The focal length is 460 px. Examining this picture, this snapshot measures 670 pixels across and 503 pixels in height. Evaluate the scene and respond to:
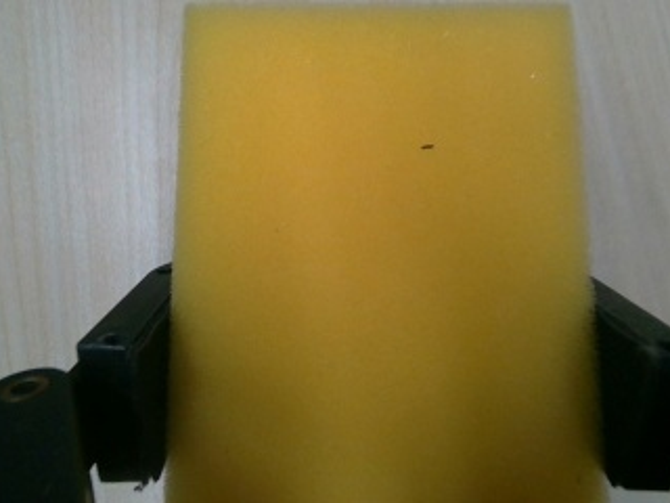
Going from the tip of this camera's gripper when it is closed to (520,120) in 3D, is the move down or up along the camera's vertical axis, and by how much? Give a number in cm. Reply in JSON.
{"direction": "up", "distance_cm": 2.5}

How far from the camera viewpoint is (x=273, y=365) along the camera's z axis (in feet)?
0.221

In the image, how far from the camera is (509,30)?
6.6cm

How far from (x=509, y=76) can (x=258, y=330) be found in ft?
0.170

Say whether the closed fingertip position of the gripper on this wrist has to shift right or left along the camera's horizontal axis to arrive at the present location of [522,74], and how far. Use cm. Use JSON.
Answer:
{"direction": "right", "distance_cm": 2.2}

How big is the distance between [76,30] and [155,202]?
0.059 m

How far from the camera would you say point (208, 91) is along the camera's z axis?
0.226ft

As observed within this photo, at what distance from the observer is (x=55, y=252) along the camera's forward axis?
4.98 inches

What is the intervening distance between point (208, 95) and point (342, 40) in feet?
0.071

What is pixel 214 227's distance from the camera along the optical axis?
0.068m

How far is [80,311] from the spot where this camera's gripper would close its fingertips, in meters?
0.078

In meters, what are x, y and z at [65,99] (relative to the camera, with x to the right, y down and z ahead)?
(-0.080, -0.045, 0.131)

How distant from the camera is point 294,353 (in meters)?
0.068

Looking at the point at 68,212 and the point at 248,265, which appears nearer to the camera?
the point at 248,265

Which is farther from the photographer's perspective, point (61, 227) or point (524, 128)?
point (61, 227)

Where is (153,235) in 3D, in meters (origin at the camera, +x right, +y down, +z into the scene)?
(-0.052, -0.005, 0.128)

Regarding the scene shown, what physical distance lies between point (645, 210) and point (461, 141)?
100mm

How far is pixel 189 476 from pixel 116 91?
0.111 meters

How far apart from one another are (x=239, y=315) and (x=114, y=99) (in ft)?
0.323

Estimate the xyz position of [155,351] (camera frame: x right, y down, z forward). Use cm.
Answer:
(-2.8, 1.6, 7.0)

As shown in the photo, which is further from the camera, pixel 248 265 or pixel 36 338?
pixel 36 338

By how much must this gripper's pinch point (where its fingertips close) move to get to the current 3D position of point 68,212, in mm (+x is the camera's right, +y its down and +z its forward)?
(-82, -18, 15)

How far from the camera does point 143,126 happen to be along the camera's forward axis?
0.431 ft

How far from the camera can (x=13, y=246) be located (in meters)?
0.126

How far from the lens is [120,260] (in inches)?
5.00
